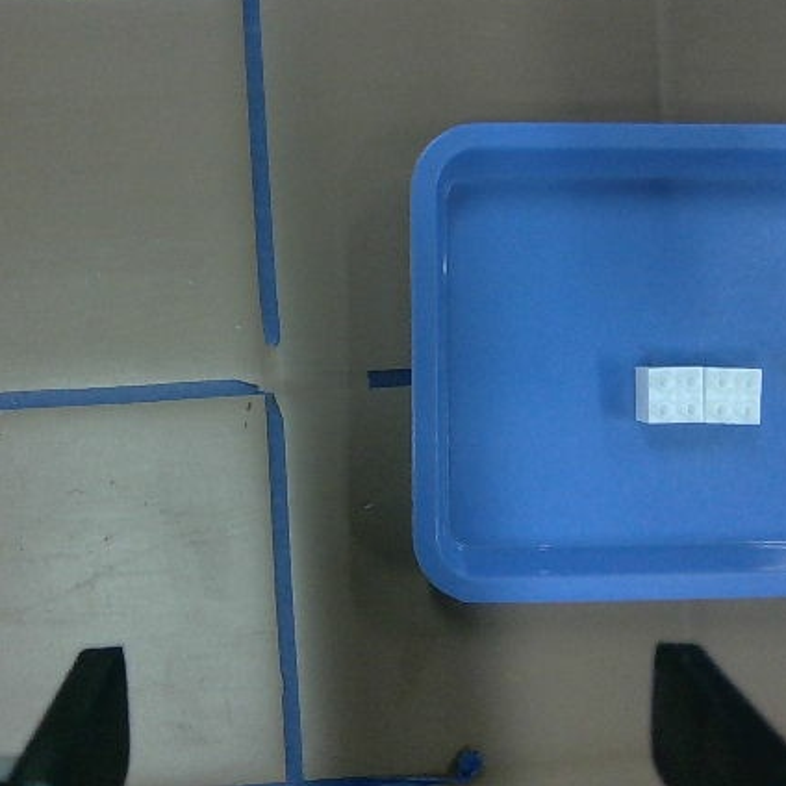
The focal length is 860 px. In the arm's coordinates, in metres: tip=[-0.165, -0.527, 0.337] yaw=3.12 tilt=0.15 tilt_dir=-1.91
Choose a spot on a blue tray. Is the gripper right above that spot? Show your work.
Blue tray: at (588, 251)
Where the gripper would land: (327, 459)
Offset right in the image ≈ 0.156 m
Offset up in the image ≈ 0.120 m
Image right, in the arm's axes = (cos(yaw), sin(yaw)) = (cos(3.12), sin(3.12)) = (-1.000, 0.022)
Image up, in the arm's axes = (-sin(yaw), cos(yaw)) = (-0.022, -1.000)
Move = offset right * image right + offset up * image up = 0.156 * (-1.000, 0.022) + 0.120 * (-0.022, -1.000) = (-0.159, -0.117) m
New position = tip + move = (-0.165, -0.527) + (-0.159, -0.117) = (-0.324, -0.644) m
Distance to move = sqrt((-0.159)^2 + (-0.117)^2) = 0.197 m
Lined up (within 0.02 m)? 0.197 >= 0.02, so no
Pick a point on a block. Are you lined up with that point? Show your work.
Block: at (670, 393)
Where the gripper would land: (327, 459)
Offset right in the image ≈ 0.195 m
Offset up in the image ≈ 0.035 m
Image right, in the arm's axes = (cos(yaw), sin(yaw)) = (cos(3.12), sin(3.12)) = (-1.000, 0.022)
Image up, in the arm's axes = (-sin(yaw), cos(yaw)) = (-0.022, -1.000)
Move = offset right * image right + offset up * image up = 0.195 * (-1.000, 0.022) + 0.035 * (-0.022, -1.000) = (-0.196, -0.031) m
New position = tip + move = (-0.165, -0.527) + (-0.196, -0.031) = (-0.361, -0.558) m
Distance to move = sqrt((-0.196)^2 + (-0.031)^2) = 0.198 m
Lined up (within 0.02 m)? 0.198 >= 0.02, so no
